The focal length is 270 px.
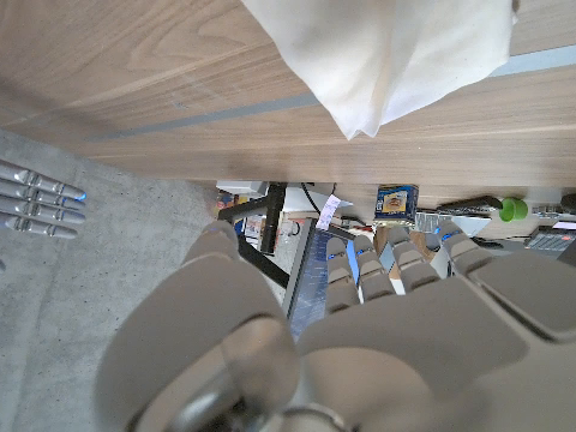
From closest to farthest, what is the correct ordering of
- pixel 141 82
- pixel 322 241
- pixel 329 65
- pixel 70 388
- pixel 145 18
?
pixel 329 65
pixel 145 18
pixel 141 82
pixel 322 241
pixel 70 388

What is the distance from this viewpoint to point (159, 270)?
1.052m

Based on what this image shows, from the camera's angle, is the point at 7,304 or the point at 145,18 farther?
the point at 7,304

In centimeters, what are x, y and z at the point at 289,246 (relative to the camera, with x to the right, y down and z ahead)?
(2.0, 17.9, 166.8)

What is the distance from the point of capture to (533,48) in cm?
16.4

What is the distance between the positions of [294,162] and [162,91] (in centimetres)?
21.9

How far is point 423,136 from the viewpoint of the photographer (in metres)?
0.301

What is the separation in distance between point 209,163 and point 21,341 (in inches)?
27.13

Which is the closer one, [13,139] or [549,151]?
[549,151]

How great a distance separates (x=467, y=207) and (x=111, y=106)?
2.314 feet

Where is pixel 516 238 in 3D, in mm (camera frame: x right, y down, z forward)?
(845, 75, 883)

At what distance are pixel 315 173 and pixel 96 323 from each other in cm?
85.3

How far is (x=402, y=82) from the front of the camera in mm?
180

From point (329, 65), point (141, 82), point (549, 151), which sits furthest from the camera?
point (141, 82)

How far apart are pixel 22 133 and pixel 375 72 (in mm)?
918

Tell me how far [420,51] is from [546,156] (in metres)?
0.249

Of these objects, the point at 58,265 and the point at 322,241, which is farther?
the point at 58,265

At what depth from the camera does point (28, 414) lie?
0.799 meters

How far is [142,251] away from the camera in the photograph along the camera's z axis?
3.302 ft

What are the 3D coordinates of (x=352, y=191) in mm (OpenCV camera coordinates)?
(186, -64, 745)

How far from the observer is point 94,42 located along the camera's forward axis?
290 mm

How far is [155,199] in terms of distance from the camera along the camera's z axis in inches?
40.99

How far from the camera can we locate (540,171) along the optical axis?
307mm
